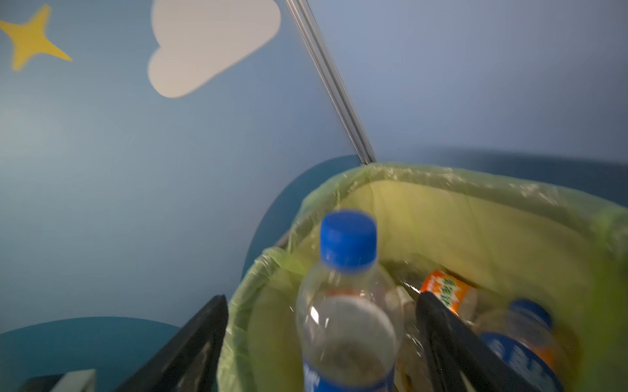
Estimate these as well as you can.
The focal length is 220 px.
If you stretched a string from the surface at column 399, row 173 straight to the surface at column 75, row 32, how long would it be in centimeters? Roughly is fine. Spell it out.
Fifty-six centimetres.

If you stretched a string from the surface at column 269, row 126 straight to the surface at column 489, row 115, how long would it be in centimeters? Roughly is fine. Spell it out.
Forty-three centimetres.

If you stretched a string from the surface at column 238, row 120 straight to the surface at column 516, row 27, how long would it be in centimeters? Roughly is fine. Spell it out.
Forty-eight centimetres.

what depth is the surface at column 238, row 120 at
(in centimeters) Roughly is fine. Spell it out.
Fifty-one centimetres.

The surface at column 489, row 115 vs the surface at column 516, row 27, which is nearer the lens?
The surface at column 516, row 27.

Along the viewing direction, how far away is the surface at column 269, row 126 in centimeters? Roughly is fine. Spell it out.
Fifty-four centimetres.

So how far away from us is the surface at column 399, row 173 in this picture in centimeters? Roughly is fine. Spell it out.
Twenty-five centimetres.

